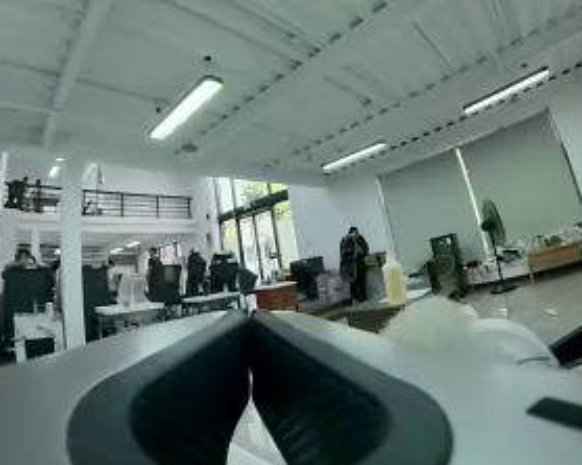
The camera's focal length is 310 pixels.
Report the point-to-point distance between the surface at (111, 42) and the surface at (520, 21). Approximately 4.05 m.
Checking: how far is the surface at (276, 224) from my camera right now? Approximately 6.17 m.
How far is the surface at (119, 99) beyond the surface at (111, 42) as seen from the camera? Approximately 0.82 m.
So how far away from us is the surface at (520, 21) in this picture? Approximately 2.53 m.
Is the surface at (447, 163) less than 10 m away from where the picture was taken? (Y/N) Y.
